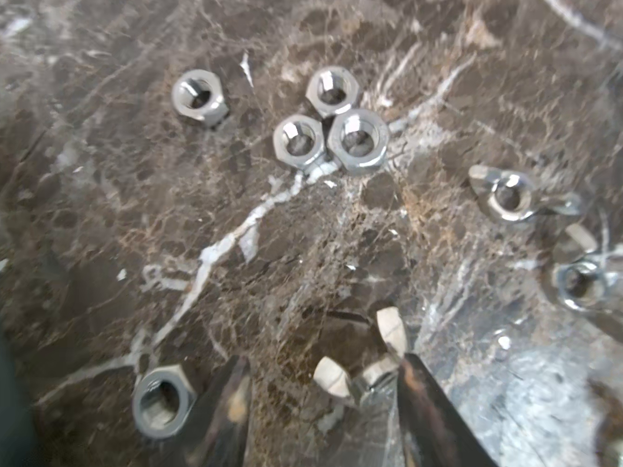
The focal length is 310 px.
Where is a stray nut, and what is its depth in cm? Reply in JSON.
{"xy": [332, 92], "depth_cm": 14.3}
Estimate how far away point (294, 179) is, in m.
0.137
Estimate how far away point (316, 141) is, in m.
0.129
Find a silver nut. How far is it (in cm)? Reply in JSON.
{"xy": [360, 131], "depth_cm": 14.0}
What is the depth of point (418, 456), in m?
0.077
